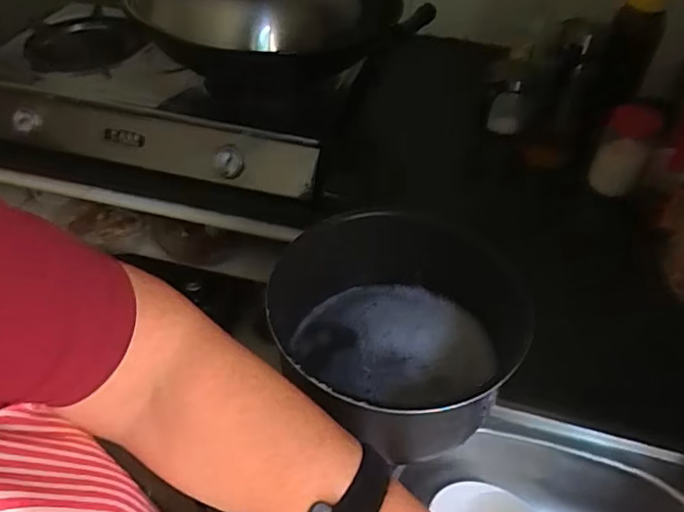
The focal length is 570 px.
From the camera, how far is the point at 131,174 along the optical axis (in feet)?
3.35

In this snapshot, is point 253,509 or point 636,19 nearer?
point 253,509

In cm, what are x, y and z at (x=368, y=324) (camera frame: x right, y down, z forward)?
(3.0, 7.6, 62.7)

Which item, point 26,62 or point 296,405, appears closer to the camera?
point 296,405

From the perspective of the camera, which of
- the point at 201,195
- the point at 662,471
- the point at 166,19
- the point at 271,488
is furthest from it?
the point at 201,195

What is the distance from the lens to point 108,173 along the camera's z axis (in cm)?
103.9

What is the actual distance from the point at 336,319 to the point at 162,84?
0.62m

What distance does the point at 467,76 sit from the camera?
85.5cm

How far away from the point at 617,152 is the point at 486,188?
0.21 meters

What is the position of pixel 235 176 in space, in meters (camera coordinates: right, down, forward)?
(-0.176, -0.132, 0.944)

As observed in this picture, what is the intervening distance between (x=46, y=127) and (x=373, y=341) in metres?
0.76

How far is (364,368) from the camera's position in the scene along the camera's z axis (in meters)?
0.58

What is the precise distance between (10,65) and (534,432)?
1.11m

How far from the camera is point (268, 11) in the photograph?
81.0 cm

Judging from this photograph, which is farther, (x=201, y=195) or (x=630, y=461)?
(x=201, y=195)

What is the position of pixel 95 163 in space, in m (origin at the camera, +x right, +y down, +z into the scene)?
(-0.445, -0.167, 1.026)

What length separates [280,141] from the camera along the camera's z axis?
0.92 m

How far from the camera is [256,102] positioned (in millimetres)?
980

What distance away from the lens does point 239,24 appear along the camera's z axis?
32.66 inches

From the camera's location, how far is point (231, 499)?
0.30 m

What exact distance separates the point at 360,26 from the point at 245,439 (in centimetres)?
71.5

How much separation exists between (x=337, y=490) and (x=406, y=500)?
0.144 feet

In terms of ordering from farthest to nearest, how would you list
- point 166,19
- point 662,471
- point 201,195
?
1. point 201,195
2. point 166,19
3. point 662,471
